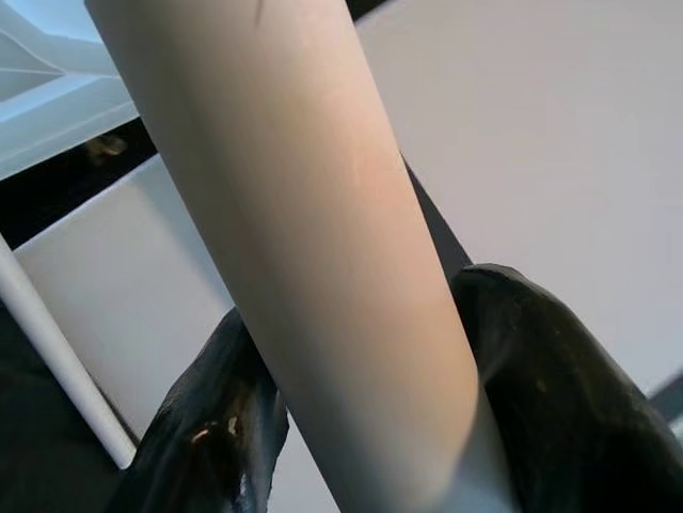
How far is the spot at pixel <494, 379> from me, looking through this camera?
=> About 6.5cm from the camera.
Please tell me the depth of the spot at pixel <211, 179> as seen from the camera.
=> The camera is 5.9cm from the spot at pixel <211, 179>.
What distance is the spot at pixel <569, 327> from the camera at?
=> The depth is 6.4cm.
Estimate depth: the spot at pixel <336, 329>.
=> Approximately 6.2cm.
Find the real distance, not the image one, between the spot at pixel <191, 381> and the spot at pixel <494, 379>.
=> It's about 4.5cm.
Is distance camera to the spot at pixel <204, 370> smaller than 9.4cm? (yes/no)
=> Yes.
